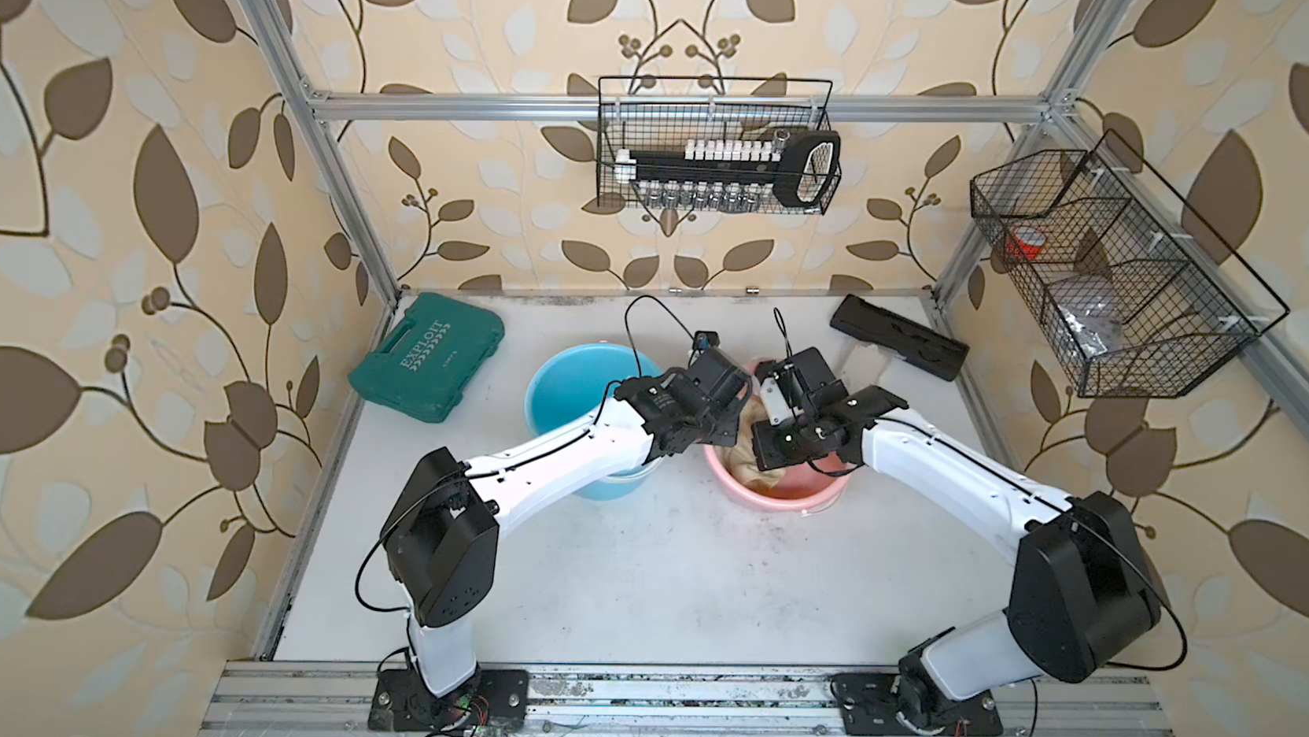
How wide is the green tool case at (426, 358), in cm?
25.0
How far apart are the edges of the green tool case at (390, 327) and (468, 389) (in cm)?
22.4
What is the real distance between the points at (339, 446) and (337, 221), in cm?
41.5
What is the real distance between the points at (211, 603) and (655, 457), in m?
0.636
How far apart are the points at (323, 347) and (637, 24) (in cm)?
74.5
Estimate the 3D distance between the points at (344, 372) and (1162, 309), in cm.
121.0
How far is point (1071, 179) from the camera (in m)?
0.857
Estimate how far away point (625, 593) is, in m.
0.851
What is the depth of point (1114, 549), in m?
0.433
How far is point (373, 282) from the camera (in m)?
1.208
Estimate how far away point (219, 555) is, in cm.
77.0
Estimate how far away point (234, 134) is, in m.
0.799
